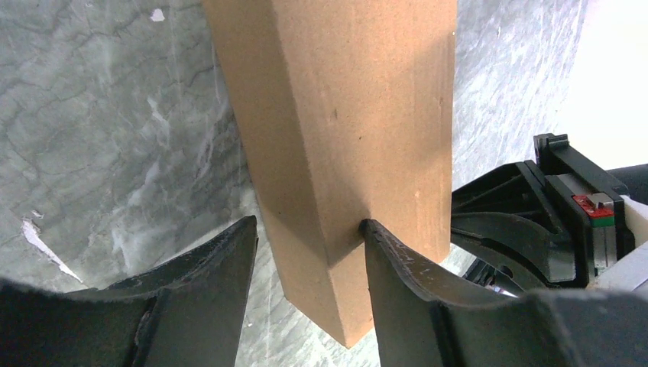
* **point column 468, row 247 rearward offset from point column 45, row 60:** 0.11 metres.
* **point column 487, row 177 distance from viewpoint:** 0.22 metres.
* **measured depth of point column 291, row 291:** 0.18 metres.
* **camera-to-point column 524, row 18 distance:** 0.31 metres.
